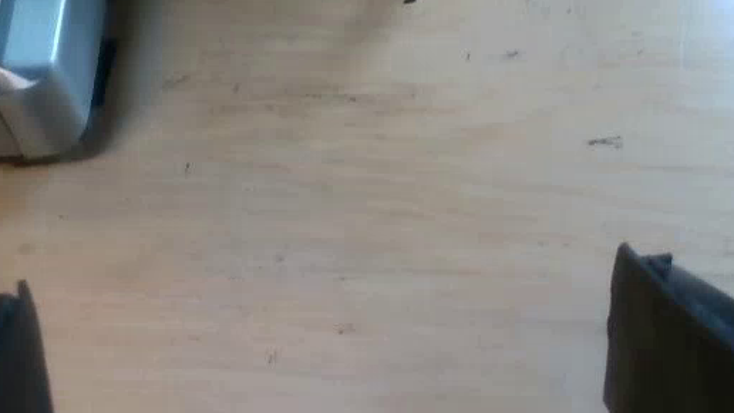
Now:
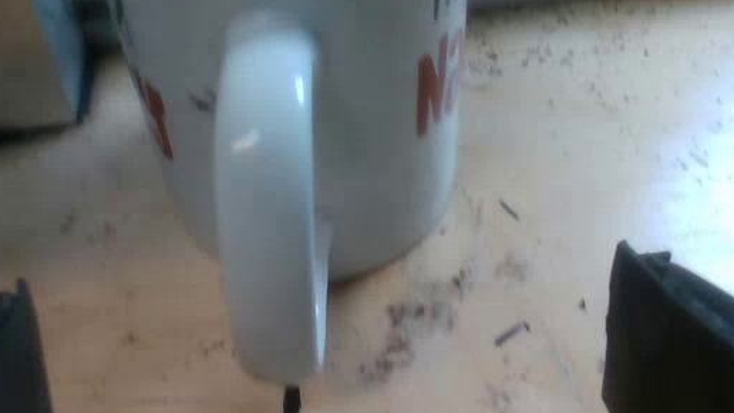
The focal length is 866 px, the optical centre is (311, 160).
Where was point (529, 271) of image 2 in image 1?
out of view
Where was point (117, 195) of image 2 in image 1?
out of view
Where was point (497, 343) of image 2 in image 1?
out of view
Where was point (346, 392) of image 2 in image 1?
out of view
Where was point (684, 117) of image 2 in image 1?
out of view
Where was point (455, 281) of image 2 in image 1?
out of view
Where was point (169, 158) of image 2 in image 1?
out of view
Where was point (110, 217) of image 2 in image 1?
out of view
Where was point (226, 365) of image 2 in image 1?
out of view
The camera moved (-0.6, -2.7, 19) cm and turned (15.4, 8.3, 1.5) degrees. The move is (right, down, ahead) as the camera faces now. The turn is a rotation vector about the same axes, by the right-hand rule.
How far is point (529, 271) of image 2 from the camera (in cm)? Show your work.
Same point in image 1: out of view, so can't triangulate
Depth by eye ≈ 21.9 cm
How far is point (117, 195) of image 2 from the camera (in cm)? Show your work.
Same point in image 1: out of view, so can't triangulate
Depth by eye ≈ 24.8 cm
